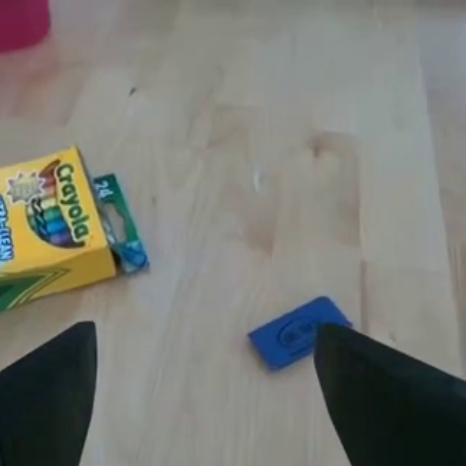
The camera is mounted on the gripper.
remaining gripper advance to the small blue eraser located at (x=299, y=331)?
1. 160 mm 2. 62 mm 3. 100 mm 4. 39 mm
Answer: 3
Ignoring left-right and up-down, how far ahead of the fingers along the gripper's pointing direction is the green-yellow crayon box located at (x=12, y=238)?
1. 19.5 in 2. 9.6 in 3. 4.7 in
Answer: 3
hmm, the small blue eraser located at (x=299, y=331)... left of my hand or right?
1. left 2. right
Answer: 2
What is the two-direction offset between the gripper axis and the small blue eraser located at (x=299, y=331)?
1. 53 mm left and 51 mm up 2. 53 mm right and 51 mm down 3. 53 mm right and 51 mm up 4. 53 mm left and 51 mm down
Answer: 2
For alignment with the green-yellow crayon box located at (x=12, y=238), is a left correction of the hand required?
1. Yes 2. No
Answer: 1
